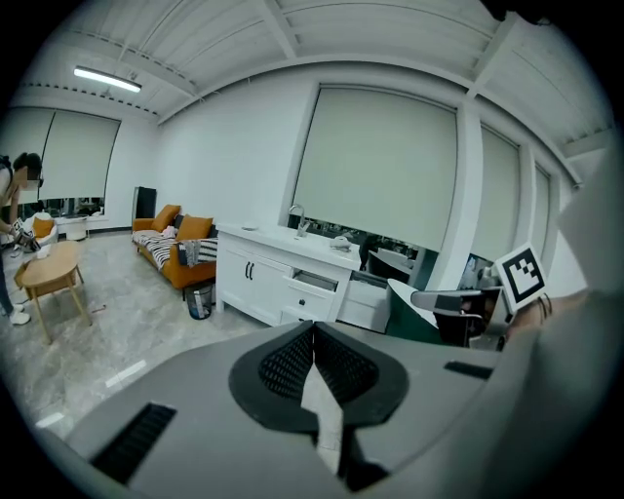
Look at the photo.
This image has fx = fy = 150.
Question: In terms of distance to the camera, which is greater: the drawer seen at column 308, row 288 or the surface at column 205, row 139?
[A] the drawer seen at column 308, row 288
[B] the surface at column 205, row 139
Answer: B

Question: What's the distance to the surface at column 297, row 170 from the camera position?
[A] 1.43 m
[B] 0.68 m
Answer: A

Question: Let me know the depth of the surface at column 428, row 263.
[A] 3.02 m
[B] 1.45 m
[C] 2.09 m
[D] 1.00 m
Answer: B

Question: Would you say the surface at column 189, row 201 or the surface at column 276, row 212 is farther from the camera?
[A] the surface at column 189, row 201
[B] the surface at column 276, row 212
Answer: A

Question: Which sits further from the lens, the surface at column 361, row 325 or the surface at column 260, row 291?
[A] the surface at column 361, row 325
[B] the surface at column 260, row 291
Answer: A

Question: What is the direct line distance between the surface at column 276, row 212 and the drawer seen at column 308, row 288?
[A] 0.39 m
[B] 0.92 m
[C] 0.60 m
Answer: B

